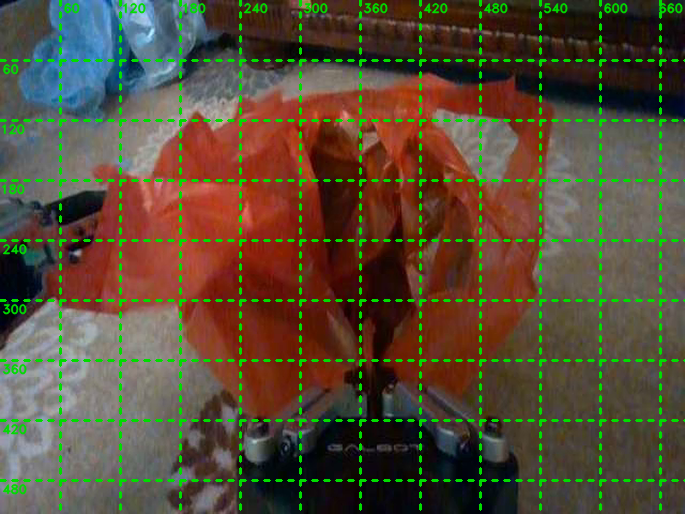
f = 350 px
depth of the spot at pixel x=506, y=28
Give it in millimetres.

I'd estimate 629 mm.

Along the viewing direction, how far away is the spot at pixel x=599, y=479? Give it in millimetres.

404 mm from the camera.

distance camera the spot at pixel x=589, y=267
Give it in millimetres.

Looks like 537 mm.

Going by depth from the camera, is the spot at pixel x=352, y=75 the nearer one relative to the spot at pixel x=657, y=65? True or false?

False

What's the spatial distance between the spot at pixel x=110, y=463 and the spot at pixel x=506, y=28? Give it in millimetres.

About 823 mm, straight-line.

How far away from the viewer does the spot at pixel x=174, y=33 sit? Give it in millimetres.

894 mm.

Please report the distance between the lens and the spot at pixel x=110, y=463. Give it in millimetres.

Roughly 469 mm from the viewpoint.

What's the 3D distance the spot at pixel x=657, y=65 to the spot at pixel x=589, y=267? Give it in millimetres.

Looks like 282 mm.

